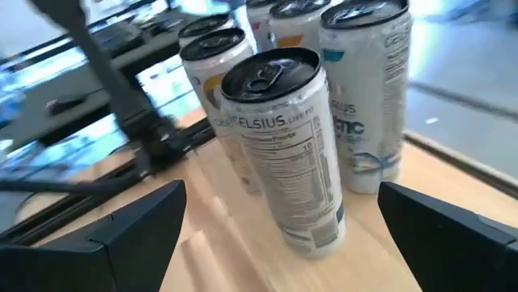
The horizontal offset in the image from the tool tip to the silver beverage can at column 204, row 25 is 66 mm to the left.
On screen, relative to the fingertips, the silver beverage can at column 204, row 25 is higher.
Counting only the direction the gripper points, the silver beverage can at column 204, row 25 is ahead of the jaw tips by 168 mm.
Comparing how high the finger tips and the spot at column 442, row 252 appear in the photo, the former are higher.
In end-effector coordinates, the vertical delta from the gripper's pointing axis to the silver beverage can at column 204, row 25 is 75 mm up.
